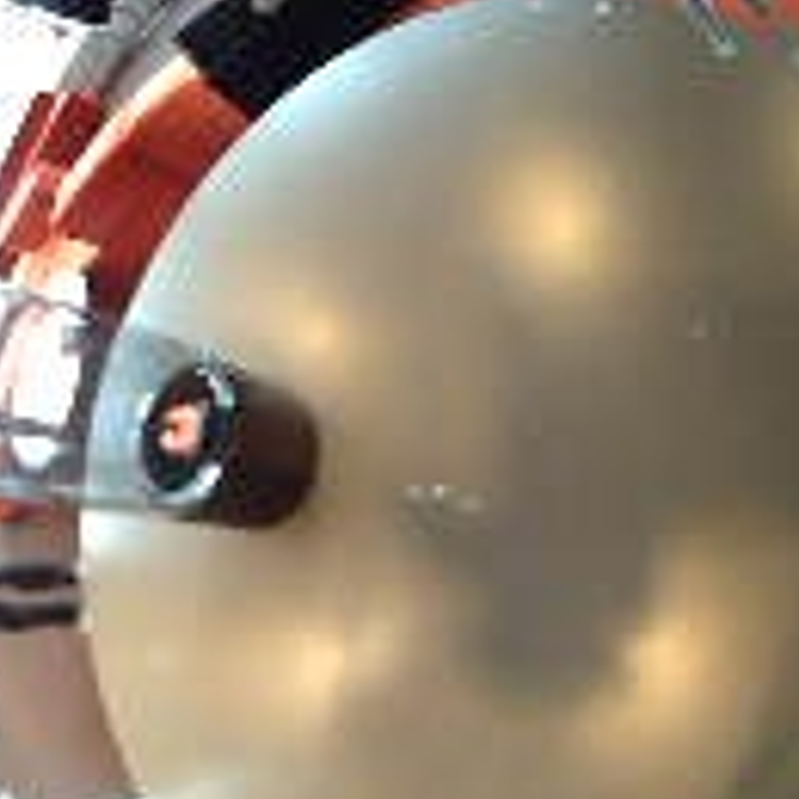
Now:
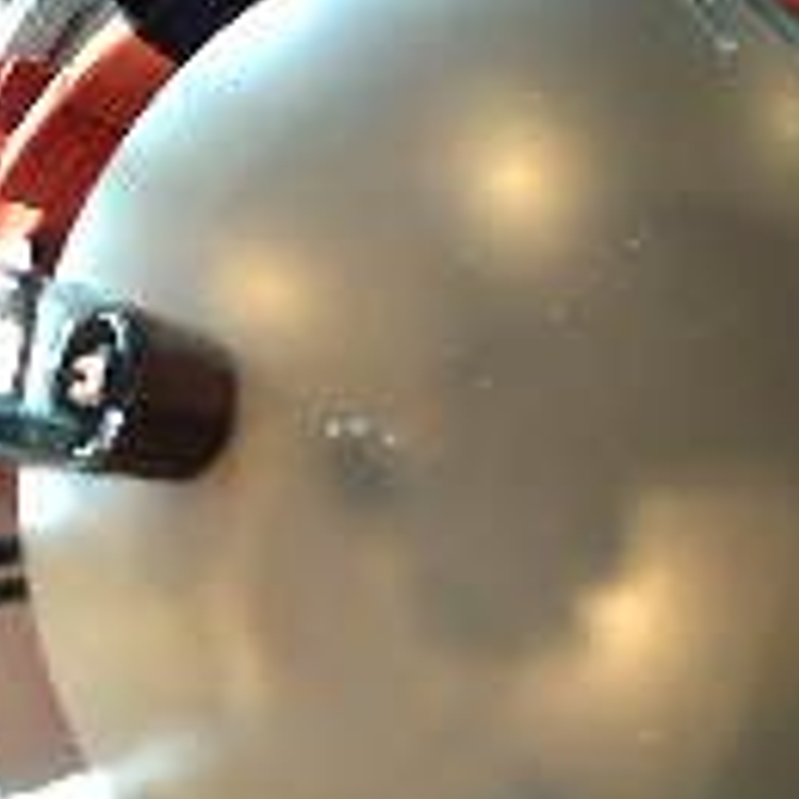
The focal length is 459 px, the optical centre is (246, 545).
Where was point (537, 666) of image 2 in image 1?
[589, 717]
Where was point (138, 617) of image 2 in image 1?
[200, 656]
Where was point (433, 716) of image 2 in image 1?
[490, 761]
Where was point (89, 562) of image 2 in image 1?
[154, 604]
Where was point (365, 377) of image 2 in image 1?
[438, 445]
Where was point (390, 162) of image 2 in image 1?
[462, 240]
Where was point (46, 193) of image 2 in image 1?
[104, 231]
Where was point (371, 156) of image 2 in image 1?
[445, 233]
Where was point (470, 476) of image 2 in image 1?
[534, 541]
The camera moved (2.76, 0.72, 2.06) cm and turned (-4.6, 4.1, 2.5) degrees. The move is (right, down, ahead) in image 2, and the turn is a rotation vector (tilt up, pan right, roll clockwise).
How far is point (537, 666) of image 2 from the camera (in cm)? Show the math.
In image 1: (589, 717)
Lens distortion: too large to triangulate
Estimated depth: about 18.9 cm
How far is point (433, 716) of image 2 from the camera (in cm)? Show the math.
In image 1: (490, 761)
Lens distortion: too large to triangulate
Estimated depth: about 22.3 cm
